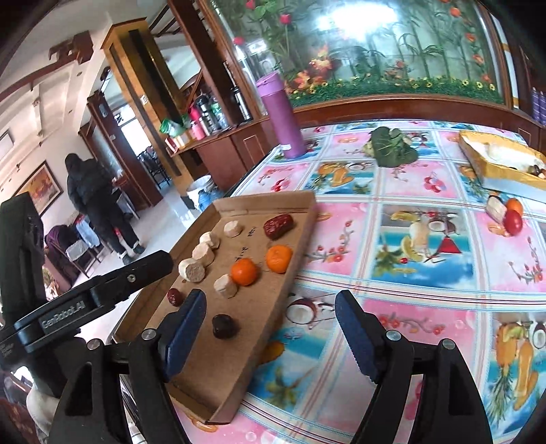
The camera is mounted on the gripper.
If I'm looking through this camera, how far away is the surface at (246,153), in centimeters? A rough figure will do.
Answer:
Around 147 cm.
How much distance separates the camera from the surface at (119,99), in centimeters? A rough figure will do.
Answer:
Roughly 322 cm from the viewpoint.
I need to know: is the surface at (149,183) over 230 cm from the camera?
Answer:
yes
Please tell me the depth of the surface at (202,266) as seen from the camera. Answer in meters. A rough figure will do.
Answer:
I'd say 0.28 m.
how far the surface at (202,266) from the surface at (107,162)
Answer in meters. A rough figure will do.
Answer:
Roughly 4.70 m in a straight line.
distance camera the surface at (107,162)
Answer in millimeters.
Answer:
The surface at (107,162) sits about 3217 mm away.
